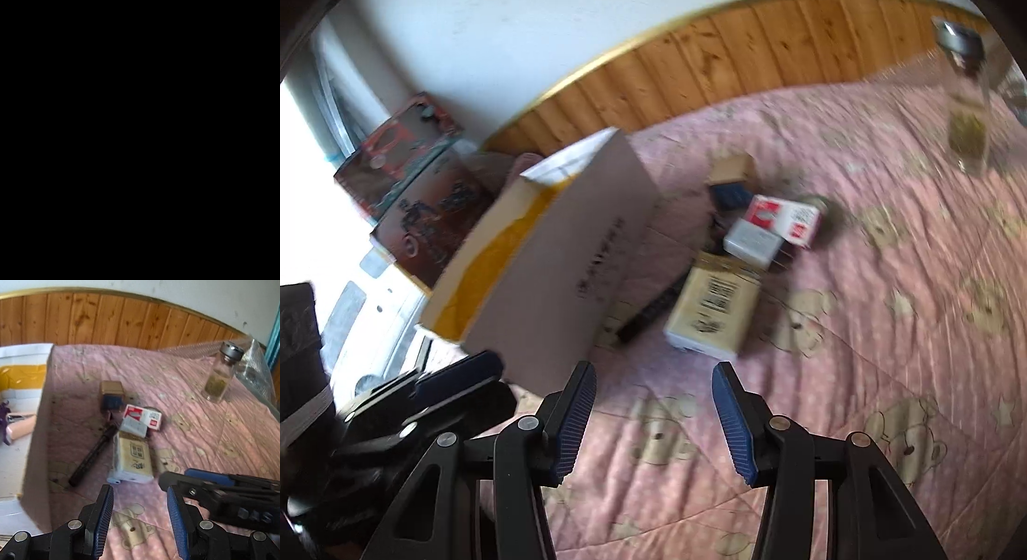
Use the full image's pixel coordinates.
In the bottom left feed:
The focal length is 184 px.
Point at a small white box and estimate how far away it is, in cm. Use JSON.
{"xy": [134, 425], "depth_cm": 31.8}
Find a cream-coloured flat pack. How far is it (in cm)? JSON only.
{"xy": [133, 459], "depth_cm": 25.7}
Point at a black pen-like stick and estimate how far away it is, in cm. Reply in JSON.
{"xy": [93, 453], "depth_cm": 27.2}
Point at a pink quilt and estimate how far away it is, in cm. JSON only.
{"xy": [200, 411], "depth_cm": 44.4}
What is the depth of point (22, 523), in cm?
11.4
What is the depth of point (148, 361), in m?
0.603
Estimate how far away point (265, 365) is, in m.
0.752
